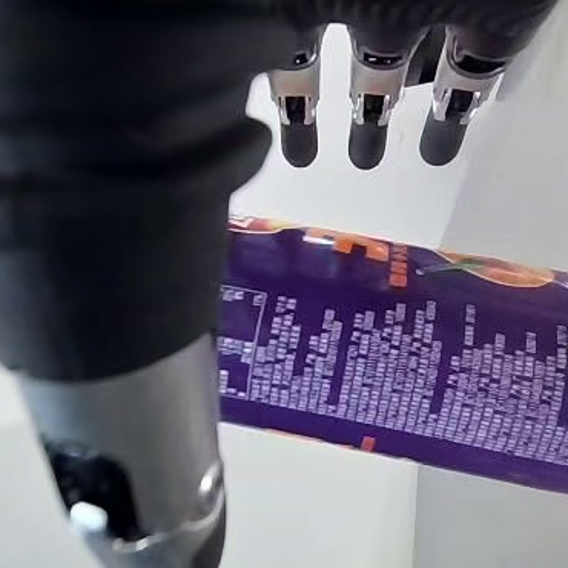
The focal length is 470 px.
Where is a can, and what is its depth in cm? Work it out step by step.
Position in the image: (492, 381)
Edge pixels: (494, 478), (532, 268)
Apparent size = sqrt((532 - 494)**2 + (478 - 268)**2) = 213 px
Physical size ~ 5.5 cm
Depth = focal length * physical size / apparent size = 470 * 5.5 / 213 = 12.1 cm
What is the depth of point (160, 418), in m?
0.067
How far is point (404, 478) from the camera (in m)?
0.603
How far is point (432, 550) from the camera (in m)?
0.459
